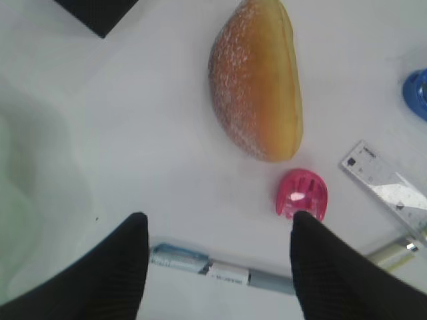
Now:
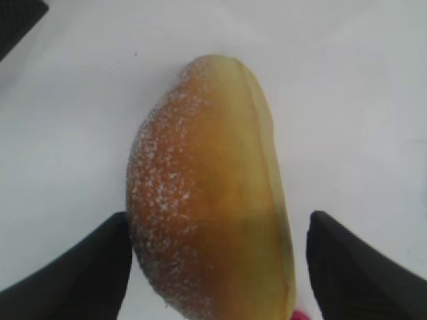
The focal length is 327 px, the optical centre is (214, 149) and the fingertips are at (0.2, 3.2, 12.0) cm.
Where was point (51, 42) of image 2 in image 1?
out of view
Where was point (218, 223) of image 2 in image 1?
[261, 72]
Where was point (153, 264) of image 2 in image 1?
[227, 94]
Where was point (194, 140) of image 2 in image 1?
[249, 30]
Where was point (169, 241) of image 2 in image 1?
[236, 80]
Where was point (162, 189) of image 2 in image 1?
[233, 55]
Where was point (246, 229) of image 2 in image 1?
[276, 77]
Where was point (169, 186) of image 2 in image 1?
[236, 53]
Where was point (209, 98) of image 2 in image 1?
[258, 10]
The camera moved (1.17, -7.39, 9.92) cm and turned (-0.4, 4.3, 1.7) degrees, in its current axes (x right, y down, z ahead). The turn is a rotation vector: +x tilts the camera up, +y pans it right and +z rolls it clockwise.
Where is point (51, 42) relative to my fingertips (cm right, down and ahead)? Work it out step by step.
In image 1: out of view, so can't triangulate
Estimated depth: about 15.9 cm
Right of the camera: about -7.8 cm
Down from the camera: about -5.1 cm
Offset = (right, down, depth) - fingertips = (-7.8, -5.1, 15.9) - (0.2, 3.2, 12.0) = (-8.0, -8.3, 3.9) cm
Is that point where the fingertips would close? no
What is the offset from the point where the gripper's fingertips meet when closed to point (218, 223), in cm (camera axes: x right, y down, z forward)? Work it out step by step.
In image 1: (261, 72)
Lens distortion: small
With the camera's turn undone = (261, 72) rotated by (0.4, -4.3, -1.7) degrees = (234, 69)
Shift in y = 69 - 223 = -154 px
Pixels from centre = 69 - 149 = -80 px
Depth = (focal length * move down - pixels from centre * move ahead) / shift = (327 * (-7.39) - (-80) * 9.92) / (-154) = (-2416.53 - (-793.6)) / (-154) = -1622.93 / (-154) = 10.5 cm
Right of the camera = (x - centre x) * depth / focal length = (218 - 214) * 10.5 / 327 = 0.1 cm
Down from the camera = (y - centre y) * depth / focal length = (223 - 149) * 10.5 / 327 = 2.4 cm
Offset = (right, down, depth) - fingertips = (0.1, 2.4, 10.5) - (0.2, 3.2, 12.0) = (-0.1, -0.8, -1.5) cm
Is that point where the fingertips would close? maybe
